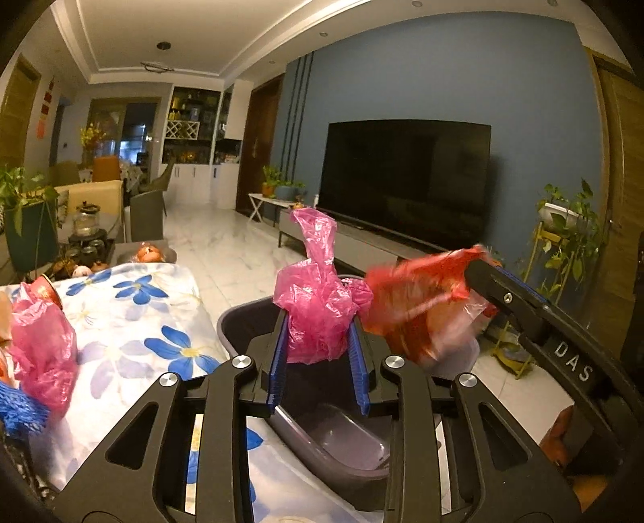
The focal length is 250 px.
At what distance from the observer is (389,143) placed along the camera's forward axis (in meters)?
1.61

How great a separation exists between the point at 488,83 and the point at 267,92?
3.36m

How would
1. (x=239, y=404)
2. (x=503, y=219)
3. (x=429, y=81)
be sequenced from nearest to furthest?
1. (x=239, y=404)
2. (x=503, y=219)
3. (x=429, y=81)

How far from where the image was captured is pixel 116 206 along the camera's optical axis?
1.41 m

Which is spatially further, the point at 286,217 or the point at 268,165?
the point at 268,165

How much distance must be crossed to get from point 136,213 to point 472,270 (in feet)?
6.82

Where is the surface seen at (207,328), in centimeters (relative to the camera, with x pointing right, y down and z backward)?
(-14.7, 9.4, -29.0)

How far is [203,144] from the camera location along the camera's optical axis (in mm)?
4039

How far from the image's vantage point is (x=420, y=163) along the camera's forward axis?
1453 mm

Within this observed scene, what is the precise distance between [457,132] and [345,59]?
158.8 centimetres

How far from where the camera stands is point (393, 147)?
1.60 meters

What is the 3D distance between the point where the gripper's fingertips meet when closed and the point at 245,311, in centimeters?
15.7

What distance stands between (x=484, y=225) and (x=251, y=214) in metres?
2.88

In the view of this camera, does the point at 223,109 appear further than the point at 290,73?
Yes

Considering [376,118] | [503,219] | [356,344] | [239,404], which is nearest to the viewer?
[239,404]

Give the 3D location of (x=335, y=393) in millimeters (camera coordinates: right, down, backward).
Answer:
(27, 218, -352)

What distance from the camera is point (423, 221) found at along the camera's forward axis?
1.50m

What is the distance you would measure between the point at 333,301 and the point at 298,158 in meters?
2.85

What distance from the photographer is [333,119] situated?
7.221 feet

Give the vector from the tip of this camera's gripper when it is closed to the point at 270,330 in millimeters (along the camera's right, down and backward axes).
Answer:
(-60, 55, -159)

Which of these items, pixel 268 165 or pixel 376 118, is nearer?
pixel 376 118

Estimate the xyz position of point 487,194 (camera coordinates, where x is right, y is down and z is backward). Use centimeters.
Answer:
(105.4, -39.4, -124.5)

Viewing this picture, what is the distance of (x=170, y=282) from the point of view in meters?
0.36

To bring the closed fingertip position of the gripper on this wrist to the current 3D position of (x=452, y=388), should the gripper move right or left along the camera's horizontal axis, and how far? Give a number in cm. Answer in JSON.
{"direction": "right", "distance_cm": 4.5}

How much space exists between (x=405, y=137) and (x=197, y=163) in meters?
4.05

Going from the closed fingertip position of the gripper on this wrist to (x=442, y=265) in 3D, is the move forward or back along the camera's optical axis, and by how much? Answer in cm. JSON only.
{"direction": "forward", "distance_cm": 2.1}

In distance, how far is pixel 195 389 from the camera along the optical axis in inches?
2.71
